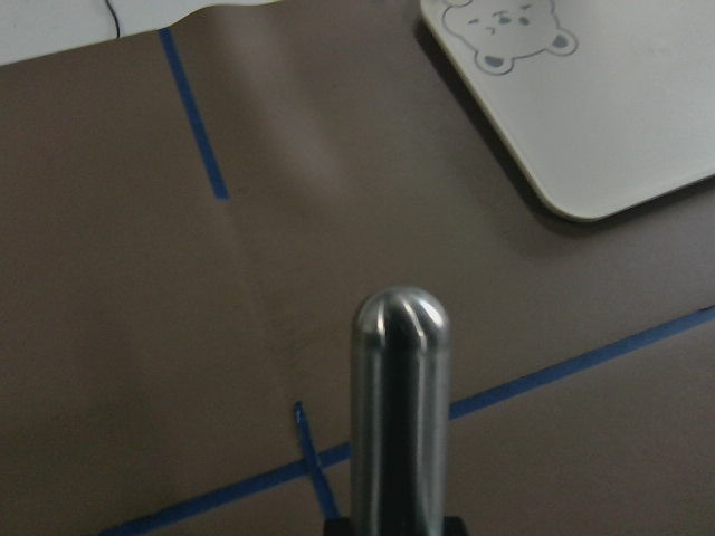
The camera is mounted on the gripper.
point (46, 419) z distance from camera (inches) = 13
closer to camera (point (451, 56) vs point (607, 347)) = point (607, 347)
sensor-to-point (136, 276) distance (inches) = 15
